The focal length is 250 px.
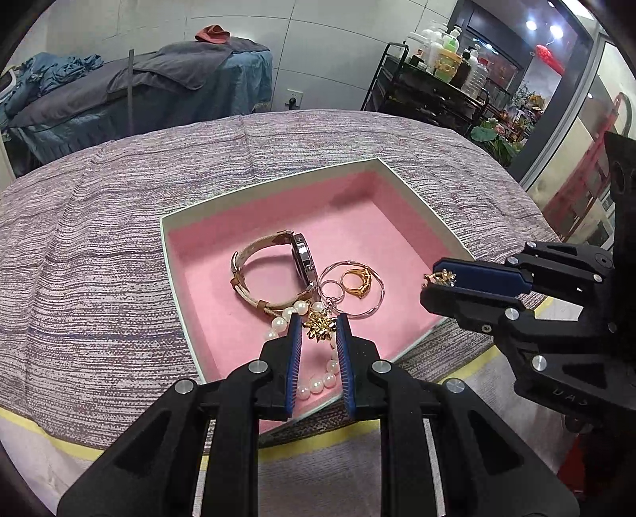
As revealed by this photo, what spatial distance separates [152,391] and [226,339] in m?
0.068

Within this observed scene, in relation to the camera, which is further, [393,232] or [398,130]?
[398,130]

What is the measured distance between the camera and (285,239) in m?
0.179

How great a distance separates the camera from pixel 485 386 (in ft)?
0.490

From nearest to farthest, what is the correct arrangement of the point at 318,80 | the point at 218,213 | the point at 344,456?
1. the point at 344,456
2. the point at 218,213
3. the point at 318,80

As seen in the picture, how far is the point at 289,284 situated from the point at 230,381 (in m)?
0.118

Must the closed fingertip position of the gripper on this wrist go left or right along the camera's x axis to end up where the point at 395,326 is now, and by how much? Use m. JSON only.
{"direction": "right", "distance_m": 0.061}

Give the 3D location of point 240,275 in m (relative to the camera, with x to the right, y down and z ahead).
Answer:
(-0.056, 0.014, 0.170)

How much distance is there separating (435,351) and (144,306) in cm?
22.7

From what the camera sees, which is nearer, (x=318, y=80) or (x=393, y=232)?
(x=393, y=232)

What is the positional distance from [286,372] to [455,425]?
0.191 feet

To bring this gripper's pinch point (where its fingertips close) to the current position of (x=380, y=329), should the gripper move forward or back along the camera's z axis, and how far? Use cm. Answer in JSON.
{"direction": "forward", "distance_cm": 4.4}

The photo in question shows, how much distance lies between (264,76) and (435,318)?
1.011 meters

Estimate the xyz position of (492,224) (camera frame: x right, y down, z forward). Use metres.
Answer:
(0.244, -0.046, 0.275)

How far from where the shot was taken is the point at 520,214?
1.209ft

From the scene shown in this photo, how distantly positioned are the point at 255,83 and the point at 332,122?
2.023ft

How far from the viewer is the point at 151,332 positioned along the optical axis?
0.457ft

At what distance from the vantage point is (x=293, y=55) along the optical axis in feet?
3.027

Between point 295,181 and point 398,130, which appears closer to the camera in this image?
point 295,181

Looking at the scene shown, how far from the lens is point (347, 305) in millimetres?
182

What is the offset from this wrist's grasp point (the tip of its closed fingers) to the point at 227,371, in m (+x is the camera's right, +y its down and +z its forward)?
(-0.058, 0.040, 0.009)

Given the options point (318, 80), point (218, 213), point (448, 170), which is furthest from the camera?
point (318, 80)

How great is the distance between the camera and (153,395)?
0.374 ft

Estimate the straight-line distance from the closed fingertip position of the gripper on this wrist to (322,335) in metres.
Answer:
0.011

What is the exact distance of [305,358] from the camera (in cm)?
15.5

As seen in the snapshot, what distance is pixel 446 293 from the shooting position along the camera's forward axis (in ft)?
0.334

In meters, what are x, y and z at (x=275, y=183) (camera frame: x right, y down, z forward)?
(-0.032, -0.056, 0.178)
